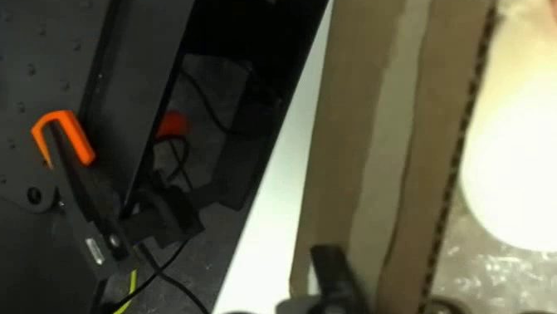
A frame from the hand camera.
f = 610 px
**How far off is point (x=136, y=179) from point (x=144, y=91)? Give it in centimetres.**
Straight line: 5.8 cm.

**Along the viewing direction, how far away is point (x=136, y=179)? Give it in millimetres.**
Around 398 mm.

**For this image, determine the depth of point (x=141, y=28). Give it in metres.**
Somewhere near 0.380 m.

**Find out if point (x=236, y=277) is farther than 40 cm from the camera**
No

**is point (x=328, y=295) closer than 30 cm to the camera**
Yes

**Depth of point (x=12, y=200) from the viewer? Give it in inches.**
Somewhere near 16.3 in.

